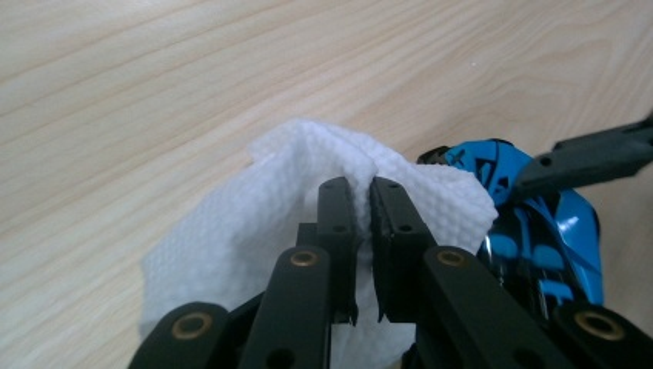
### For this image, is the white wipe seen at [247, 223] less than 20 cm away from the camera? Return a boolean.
True

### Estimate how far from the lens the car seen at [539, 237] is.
12.0 cm

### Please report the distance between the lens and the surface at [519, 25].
19.3 cm

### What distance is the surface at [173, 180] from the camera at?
11.7 cm

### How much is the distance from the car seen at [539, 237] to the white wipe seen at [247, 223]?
10.4 cm

